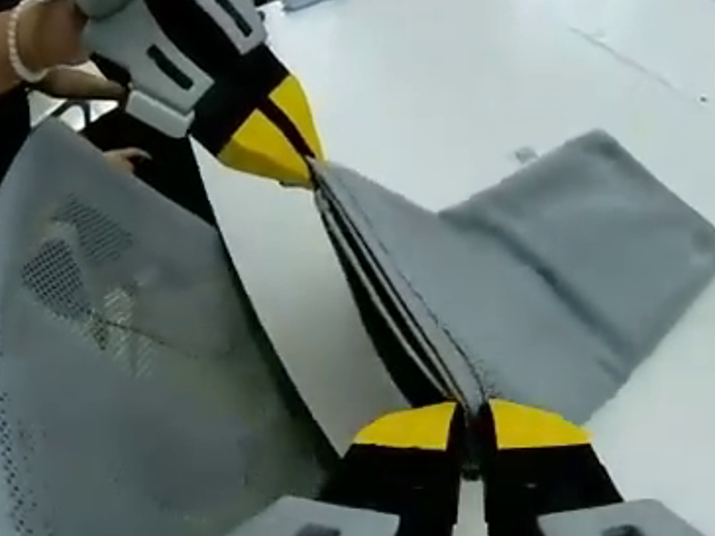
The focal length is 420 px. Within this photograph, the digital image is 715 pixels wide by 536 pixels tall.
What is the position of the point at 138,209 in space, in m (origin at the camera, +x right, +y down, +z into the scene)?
(-0.180, -0.040, 0.302)

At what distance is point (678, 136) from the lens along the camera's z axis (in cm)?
34.7

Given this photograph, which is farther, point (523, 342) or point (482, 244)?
point (482, 244)

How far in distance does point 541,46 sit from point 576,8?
19.5 centimetres

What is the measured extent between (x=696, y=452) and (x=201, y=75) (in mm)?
366

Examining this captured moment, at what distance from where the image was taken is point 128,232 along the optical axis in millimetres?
285

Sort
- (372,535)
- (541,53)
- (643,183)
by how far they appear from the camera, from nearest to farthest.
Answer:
1. (372,535)
2. (643,183)
3. (541,53)

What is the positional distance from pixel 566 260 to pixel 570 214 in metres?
0.05

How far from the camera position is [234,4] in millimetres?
171

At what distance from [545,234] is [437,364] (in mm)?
211

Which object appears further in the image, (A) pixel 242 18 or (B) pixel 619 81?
(B) pixel 619 81

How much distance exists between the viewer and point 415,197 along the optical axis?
358 millimetres

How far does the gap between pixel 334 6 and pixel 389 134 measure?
1.308ft

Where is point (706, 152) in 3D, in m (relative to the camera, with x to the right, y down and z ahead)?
(0.382, -0.123, 0.328)

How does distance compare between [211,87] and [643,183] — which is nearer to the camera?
[211,87]

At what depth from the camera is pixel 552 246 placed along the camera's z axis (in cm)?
29.2

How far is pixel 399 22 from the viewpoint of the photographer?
56.1cm

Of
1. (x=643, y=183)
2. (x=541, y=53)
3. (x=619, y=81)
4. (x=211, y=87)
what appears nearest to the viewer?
(x=211, y=87)

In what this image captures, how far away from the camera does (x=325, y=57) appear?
1.714ft

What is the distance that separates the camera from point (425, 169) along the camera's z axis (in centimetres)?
37.3

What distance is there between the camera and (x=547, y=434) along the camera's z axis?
0.08 metres

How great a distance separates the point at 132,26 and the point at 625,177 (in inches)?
15.23

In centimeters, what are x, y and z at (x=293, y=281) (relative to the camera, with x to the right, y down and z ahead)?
(-5.1, 1.1, 33.1)
